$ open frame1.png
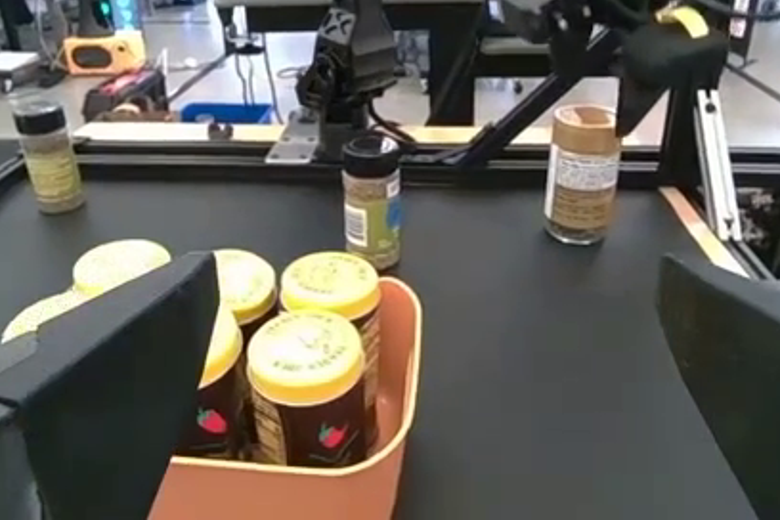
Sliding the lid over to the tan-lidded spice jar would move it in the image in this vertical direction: down.
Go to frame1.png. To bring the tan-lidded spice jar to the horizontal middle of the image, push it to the right.
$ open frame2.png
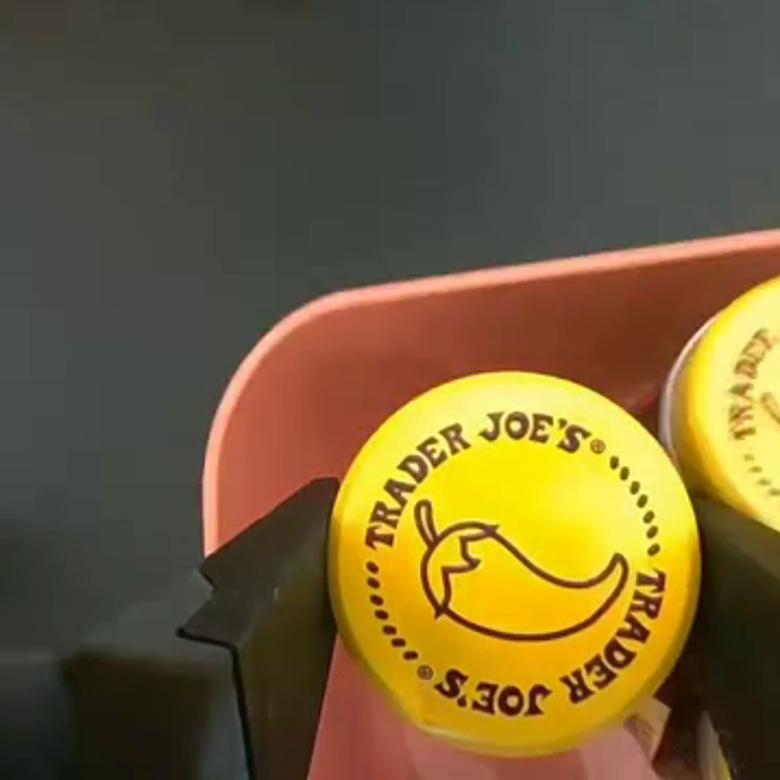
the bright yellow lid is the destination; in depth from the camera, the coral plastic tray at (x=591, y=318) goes closer
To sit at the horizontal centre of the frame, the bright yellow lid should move left.
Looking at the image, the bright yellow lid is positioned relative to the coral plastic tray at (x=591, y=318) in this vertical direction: down.
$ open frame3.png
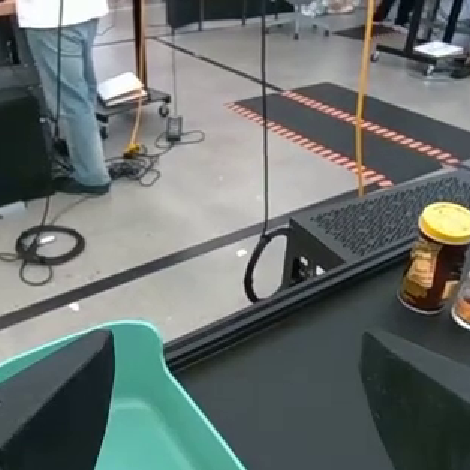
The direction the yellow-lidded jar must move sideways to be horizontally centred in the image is left.
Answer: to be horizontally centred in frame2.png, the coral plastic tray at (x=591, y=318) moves left.
